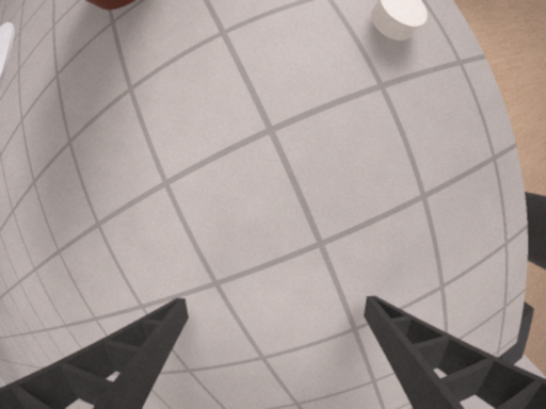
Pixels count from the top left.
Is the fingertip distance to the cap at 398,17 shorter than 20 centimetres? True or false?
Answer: True.
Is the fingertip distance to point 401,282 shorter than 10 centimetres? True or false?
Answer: True.
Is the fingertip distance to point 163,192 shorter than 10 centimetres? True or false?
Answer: True.
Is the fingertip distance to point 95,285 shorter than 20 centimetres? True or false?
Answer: True.
